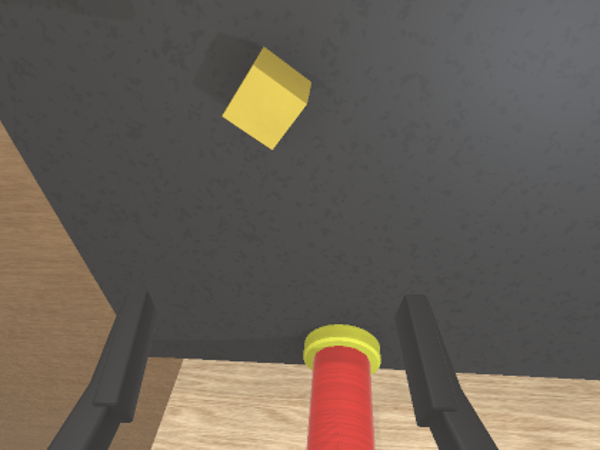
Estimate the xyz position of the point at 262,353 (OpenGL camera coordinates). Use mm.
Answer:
(-51, -167, -504)

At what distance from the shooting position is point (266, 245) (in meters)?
0.386

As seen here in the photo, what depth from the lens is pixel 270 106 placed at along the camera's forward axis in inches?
10.08

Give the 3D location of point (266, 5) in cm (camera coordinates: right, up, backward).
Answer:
(-2.3, 14.1, -25.7)

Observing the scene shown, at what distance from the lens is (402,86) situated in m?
0.282

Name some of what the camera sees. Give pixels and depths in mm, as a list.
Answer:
- cube [269,99]: 253 mm

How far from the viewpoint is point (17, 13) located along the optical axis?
0.890 ft

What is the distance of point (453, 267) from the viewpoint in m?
0.382

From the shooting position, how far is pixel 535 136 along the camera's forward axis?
0.297 meters

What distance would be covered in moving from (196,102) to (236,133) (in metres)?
0.038

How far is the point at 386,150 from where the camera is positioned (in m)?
0.313

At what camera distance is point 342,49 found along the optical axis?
270 millimetres
